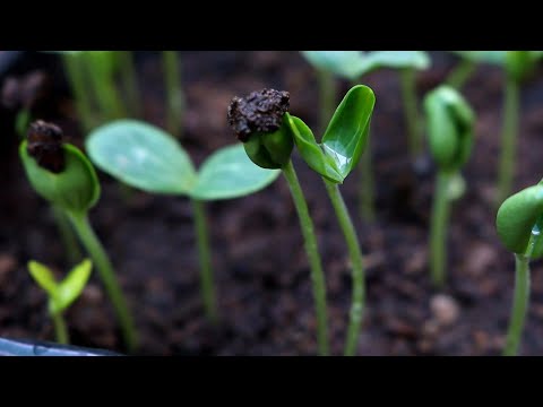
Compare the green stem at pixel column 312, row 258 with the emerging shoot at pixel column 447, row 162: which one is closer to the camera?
green stem

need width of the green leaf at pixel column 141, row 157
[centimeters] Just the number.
1.7

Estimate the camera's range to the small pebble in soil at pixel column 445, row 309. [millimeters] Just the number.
298

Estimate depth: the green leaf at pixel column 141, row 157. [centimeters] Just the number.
27.4

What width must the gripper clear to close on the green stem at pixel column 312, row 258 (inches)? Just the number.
0.1

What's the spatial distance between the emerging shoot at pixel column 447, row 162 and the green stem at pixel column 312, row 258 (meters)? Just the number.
0.068

